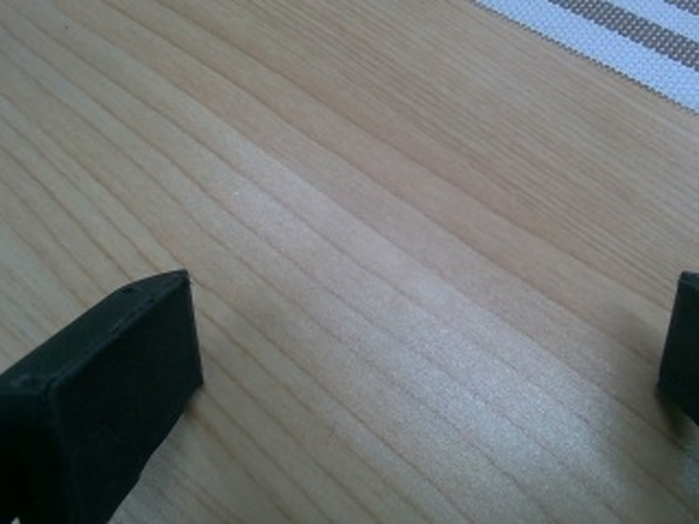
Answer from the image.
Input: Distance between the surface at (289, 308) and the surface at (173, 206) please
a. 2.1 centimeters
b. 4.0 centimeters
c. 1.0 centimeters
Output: b. 4.0 centimeters
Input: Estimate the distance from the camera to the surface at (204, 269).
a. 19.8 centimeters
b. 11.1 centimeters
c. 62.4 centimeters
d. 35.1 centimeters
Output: b. 11.1 centimeters
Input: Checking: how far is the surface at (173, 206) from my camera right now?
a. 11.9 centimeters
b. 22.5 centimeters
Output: a. 11.9 centimeters
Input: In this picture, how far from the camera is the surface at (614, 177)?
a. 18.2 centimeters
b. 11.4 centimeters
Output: b. 11.4 centimeters
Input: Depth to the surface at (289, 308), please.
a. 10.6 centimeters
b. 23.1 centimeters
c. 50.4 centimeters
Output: a. 10.6 centimeters
